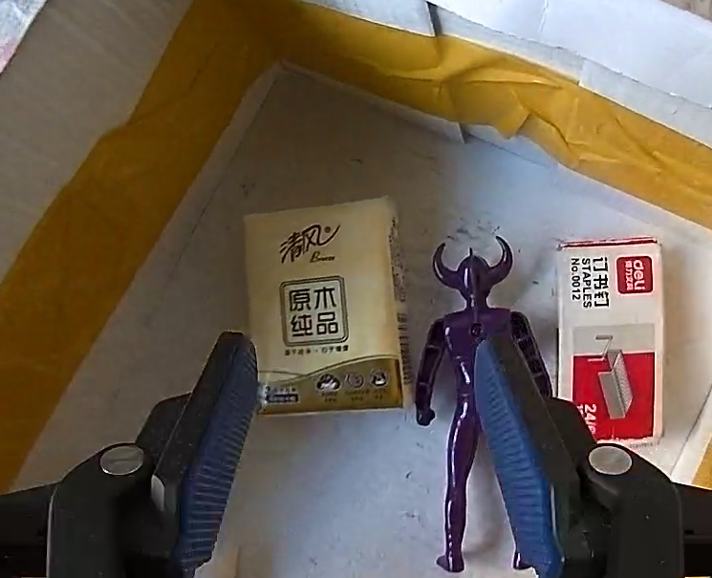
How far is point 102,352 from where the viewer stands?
0.758ft

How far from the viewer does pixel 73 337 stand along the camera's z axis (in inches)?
8.26

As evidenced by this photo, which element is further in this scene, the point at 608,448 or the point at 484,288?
the point at 484,288

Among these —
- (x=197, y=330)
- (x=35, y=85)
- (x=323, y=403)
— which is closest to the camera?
(x=35, y=85)

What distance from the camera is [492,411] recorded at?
0.106 m

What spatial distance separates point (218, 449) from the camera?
0.095 metres

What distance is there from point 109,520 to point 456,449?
147 millimetres

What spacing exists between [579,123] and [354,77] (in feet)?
0.298

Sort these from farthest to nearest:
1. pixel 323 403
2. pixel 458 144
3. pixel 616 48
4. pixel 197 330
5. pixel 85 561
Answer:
pixel 197 330 > pixel 458 144 > pixel 323 403 > pixel 616 48 > pixel 85 561

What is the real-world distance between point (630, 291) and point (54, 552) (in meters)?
0.181

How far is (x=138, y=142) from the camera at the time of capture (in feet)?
0.628

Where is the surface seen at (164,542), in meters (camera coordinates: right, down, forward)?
(-0.026, 0.036, 0.073)

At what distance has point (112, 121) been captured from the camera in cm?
17.6

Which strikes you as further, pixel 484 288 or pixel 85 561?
pixel 484 288

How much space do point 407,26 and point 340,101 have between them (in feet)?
0.287

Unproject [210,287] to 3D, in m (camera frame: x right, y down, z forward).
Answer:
(-0.060, 0.000, 0.241)

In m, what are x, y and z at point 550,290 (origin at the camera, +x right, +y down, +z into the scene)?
(0.069, 0.002, 0.203)

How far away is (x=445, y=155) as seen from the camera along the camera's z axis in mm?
221

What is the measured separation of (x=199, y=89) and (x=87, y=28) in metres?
0.061

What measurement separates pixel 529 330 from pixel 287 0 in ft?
0.450

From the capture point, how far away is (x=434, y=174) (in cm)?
22.1

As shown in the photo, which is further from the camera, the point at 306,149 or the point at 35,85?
the point at 306,149

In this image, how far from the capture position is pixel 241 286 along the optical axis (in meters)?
0.238
